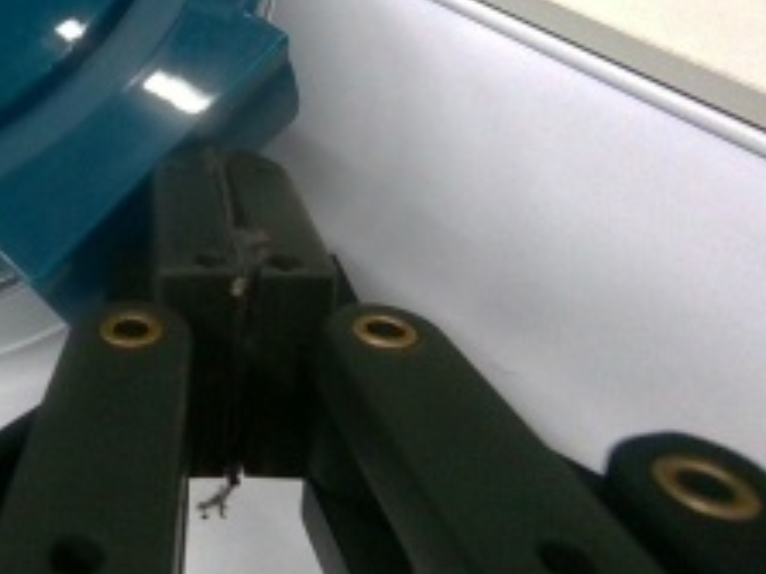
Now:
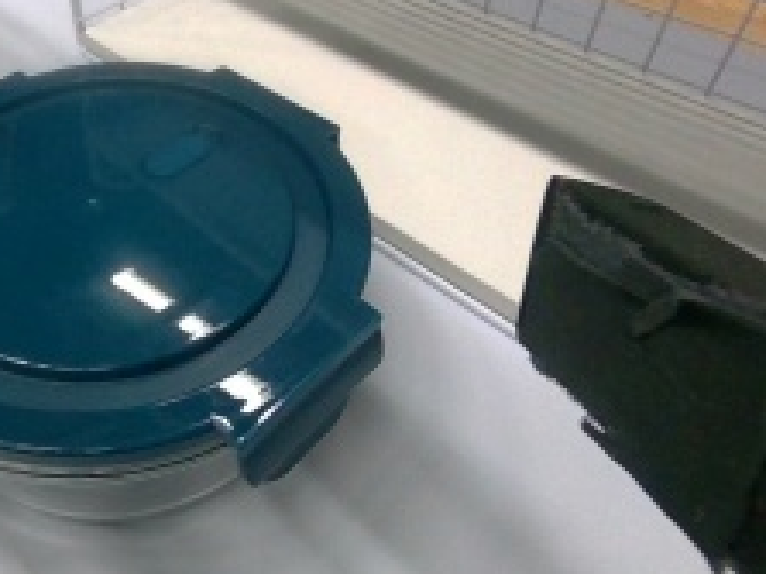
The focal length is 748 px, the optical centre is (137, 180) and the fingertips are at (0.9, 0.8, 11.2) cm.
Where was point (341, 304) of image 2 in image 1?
[234, 1]
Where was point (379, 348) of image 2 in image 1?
[294, 89]
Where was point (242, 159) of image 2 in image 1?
out of view
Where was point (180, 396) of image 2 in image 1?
out of view
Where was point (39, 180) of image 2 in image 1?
out of view
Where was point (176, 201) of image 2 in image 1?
out of view
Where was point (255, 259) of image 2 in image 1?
out of view
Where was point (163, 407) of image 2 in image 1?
out of view
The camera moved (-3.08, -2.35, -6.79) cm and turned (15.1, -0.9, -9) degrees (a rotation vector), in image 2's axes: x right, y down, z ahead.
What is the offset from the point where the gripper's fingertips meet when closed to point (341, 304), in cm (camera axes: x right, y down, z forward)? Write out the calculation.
In image 1: (234, 1)
Lens distortion: small
With the camera's turn undone = (234, 1) rotated by (-15.1, 0.9, 9) degrees = (254, 218)
Disparity in x = 254 - 341 = -87 px
Pixels from centre = 254 - 137 = 117 px
Depth = (focal length × move right - pixels from centre × move ahead) / disparity = (748 × (-3.08) - 117 × (-6.79)) / (-87) = (-2303.84 - (-794.43)) / (-87) = -1509.41 / (-87) = 17.3 cm
Right of the camera = (x - centre x) × depth / focal length = (341 - 137) × 17.3 / 748 = 4.7 cm
Down from the camera = (y - centre y) × depth / focal length = (304 - 180) × 17.3 / 748 = 2.9 cm
Offset = (right, down, depth) - fingertips = (4.7, 2.9, 17.3) - (0.9, 0.8, 11.2) = (3.8, 2.1, 6.1) cm
Is that point where the fingertips would close? no
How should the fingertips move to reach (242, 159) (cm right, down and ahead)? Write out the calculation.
In image 1: out of view, so can't triangulate
Estimated depth ≈ 21.8 cm
Right of the camera = (x - centre x) × depth / focal length = (242 - 137) × 21.8 / 748 = 3.1 cm
Down from the camera = (y - centre y) × depth / focal length = (159 - 180) × 21.8 / 748 = -0.6 cm
Offset = (right, down, depth) - fingertips = (3.1, -0.6, 21.8) - (0.9, 0.8, 11.2) = (2.2, -1.4, 10.6) cm
Is that point where the fingertips would close? no
